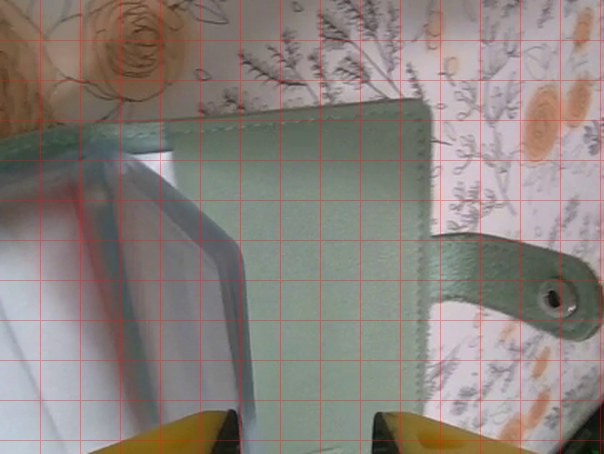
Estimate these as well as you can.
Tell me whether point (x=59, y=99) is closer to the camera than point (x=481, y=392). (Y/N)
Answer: Y
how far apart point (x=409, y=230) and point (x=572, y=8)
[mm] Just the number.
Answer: 209
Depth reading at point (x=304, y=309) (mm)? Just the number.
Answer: 147
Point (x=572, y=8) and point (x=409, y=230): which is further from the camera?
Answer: point (x=572, y=8)
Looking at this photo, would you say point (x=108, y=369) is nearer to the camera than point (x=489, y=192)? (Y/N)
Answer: Y
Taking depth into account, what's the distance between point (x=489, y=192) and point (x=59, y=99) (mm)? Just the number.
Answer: 201
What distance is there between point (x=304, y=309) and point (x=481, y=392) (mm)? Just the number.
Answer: 211
